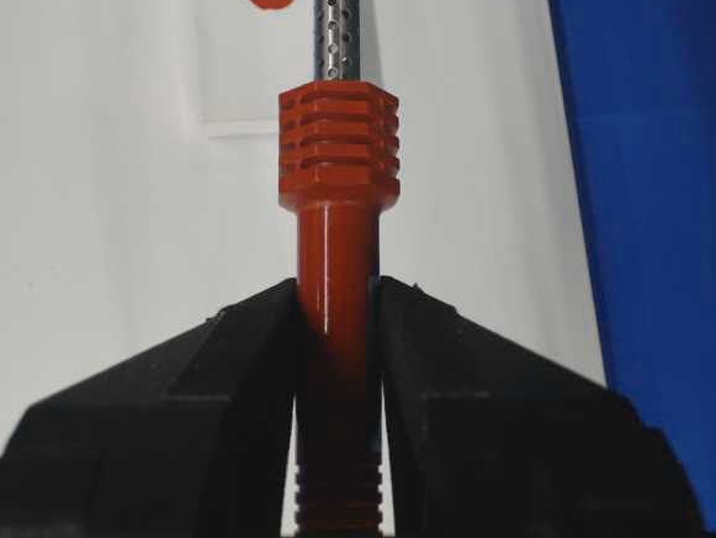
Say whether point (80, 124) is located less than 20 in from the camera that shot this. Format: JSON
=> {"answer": true}
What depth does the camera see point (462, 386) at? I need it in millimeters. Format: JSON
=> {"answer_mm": 86}
